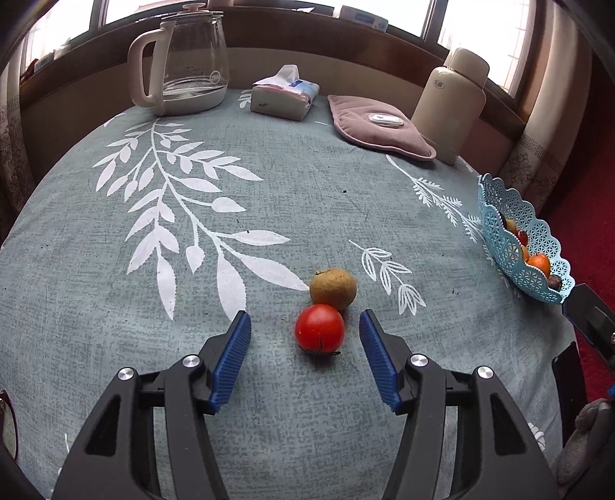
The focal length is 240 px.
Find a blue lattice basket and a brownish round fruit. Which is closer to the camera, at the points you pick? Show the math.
Blue lattice basket: pixel (494, 197), depth ≈ 27.0 cm
Brownish round fruit: pixel (334, 287), depth ≈ 13.2 cm
Comparison: 13.2 < 27.0
Answer: brownish round fruit
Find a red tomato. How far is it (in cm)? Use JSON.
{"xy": [319, 327], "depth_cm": 11.6}
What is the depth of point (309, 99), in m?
0.324
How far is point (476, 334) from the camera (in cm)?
15.0
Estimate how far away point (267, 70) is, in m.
0.438
